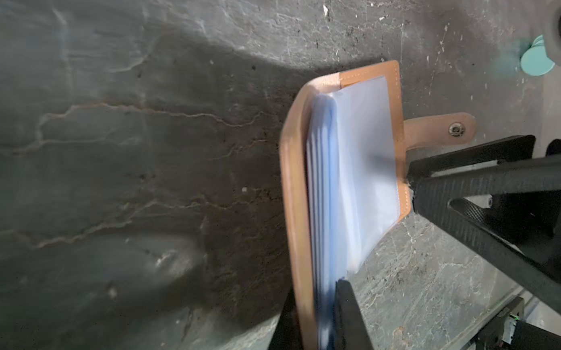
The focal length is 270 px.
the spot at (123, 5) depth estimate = 0.092 m
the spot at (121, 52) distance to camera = 0.094 m
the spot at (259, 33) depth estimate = 0.119 m
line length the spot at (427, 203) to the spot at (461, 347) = 0.250 m
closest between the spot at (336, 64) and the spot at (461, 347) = the spot at (336, 64)
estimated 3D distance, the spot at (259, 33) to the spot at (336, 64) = 0.049 m
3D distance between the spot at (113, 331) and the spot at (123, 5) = 0.099 m
